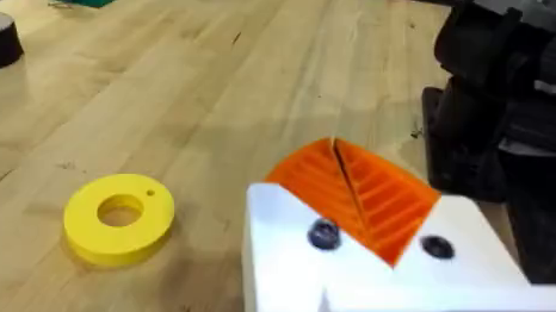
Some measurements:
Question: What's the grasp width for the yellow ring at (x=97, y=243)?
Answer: Around 3.3 in.

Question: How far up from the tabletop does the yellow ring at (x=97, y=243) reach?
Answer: Around 0.6 in.

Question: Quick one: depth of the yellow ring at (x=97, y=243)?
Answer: Around 12.9 in.

